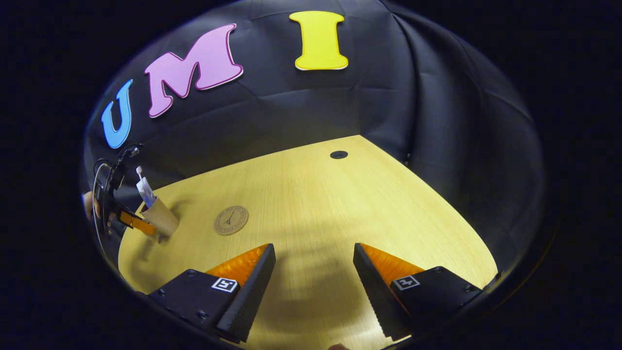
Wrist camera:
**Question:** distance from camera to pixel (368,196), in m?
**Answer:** About 0.294 meters from the camera.

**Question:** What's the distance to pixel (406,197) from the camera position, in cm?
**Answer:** That's 26.7 centimeters.

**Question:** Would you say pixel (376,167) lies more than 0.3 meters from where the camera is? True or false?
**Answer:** true

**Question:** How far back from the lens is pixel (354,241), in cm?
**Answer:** Around 21.5 centimeters.

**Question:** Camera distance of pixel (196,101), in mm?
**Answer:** Estimated at 324 millimeters.

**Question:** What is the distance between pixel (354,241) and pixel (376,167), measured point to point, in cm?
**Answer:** My estimate is 23.4 centimeters.

